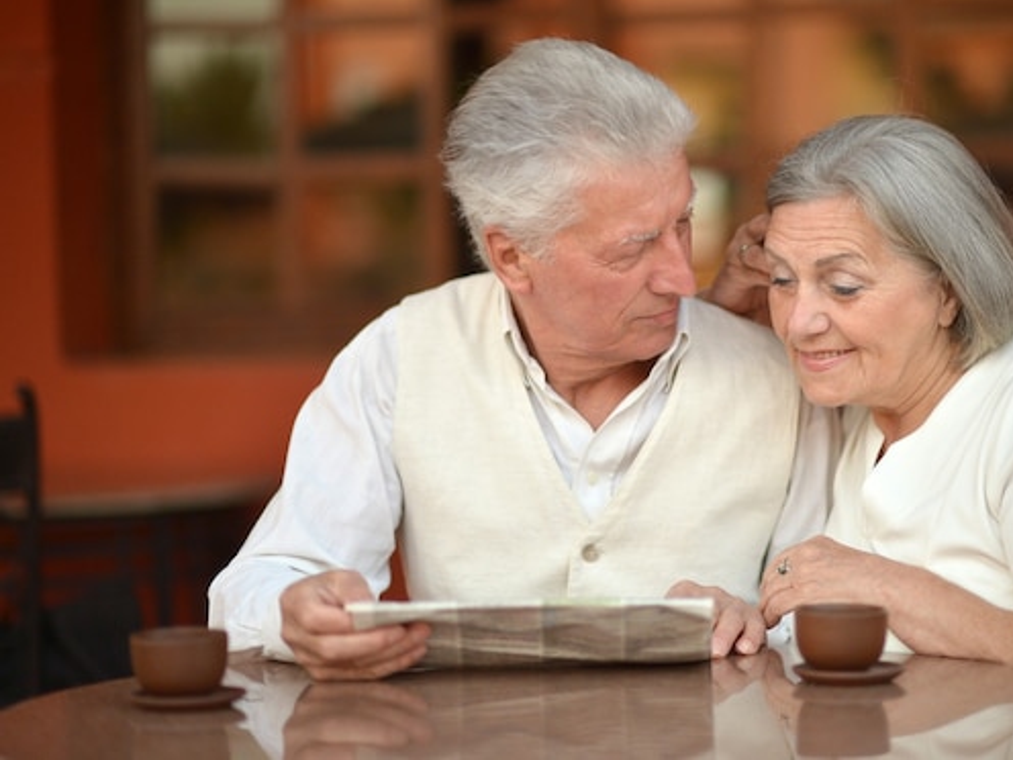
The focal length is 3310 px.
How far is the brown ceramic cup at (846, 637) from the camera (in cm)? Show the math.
Endpoints: (795, 637), (886, 637)
Actual size: about 9.5 cm
Size in the image = 886 - 795 = 91 px
Depth = focal length * actual size / size in the image = 3310 * 9.5 / 91 = 345.5 cm
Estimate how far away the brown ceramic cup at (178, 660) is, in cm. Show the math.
Endpoints: (130, 660), (227, 660)
Actual size: about 10.0 cm
Size in the image = 227 - 130 = 97 px
Depth = focal length * actual size / size in the image = 3310 * 10.0 / 97 = 341.2 cm
